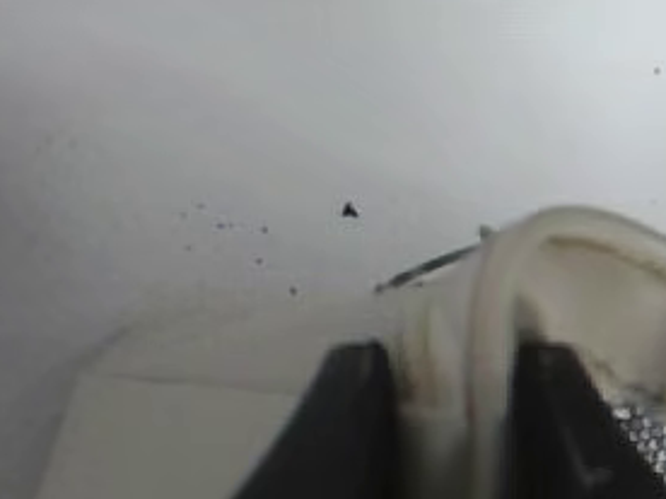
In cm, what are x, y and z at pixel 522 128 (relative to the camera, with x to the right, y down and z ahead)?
(4.3, -2.8, 26.9)

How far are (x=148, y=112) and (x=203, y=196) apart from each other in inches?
0.80

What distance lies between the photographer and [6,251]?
23.1 centimetres

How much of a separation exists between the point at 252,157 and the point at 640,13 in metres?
0.107

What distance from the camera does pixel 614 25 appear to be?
0.281 meters

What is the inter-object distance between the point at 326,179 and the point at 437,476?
154 millimetres

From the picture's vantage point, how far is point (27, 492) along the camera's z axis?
22.9 centimetres

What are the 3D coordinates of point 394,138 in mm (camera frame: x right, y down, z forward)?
(13, -24, 259)

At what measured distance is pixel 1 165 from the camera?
23.2 centimetres

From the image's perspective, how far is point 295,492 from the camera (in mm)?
92

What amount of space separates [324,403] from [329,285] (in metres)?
0.145

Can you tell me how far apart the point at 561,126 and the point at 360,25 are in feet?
0.176

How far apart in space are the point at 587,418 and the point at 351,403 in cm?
2.0

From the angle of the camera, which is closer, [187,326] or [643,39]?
[187,326]

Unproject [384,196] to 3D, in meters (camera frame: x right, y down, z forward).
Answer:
(0.011, -0.011, 0.257)

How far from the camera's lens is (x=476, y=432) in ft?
0.337

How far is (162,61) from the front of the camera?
0.243 m

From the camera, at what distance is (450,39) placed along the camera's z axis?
0.265 meters

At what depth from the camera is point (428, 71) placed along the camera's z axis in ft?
0.863
